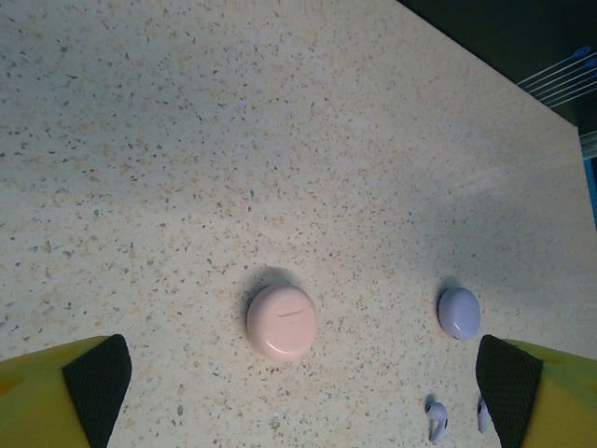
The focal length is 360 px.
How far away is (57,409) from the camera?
0.229 feet

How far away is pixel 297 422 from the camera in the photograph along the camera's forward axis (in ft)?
0.80

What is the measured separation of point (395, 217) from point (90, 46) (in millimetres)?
267

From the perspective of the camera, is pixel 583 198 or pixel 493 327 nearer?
pixel 493 327

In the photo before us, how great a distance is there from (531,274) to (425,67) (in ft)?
0.97

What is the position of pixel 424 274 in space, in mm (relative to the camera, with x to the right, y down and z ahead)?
(121, 49, 347)

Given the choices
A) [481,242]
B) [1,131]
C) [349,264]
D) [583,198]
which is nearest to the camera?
[1,131]

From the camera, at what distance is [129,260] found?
205mm

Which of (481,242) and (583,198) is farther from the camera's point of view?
(583,198)

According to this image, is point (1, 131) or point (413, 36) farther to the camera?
point (413, 36)

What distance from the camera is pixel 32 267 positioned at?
17.9 cm

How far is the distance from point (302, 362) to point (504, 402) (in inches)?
7.34

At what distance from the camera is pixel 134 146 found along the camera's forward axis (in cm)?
21.9

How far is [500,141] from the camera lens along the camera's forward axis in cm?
49.2

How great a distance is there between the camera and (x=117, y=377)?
0.09 m

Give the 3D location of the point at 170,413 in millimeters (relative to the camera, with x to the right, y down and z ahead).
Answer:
(-71, 106, 201)

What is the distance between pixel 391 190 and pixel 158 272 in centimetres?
22.3

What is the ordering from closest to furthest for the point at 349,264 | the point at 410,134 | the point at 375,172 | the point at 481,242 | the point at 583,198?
1. the point at 349,264
2. the point at 375,172
3. the point at 410,134
4. the point at 481,242
5. the point at 583,198

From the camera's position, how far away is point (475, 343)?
37.1 cm

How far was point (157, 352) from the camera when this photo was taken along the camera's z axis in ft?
0.67

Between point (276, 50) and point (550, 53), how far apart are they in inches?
16.82

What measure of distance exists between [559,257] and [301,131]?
1.507 ft

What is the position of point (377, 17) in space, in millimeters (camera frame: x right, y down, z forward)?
(85, -221, 386)
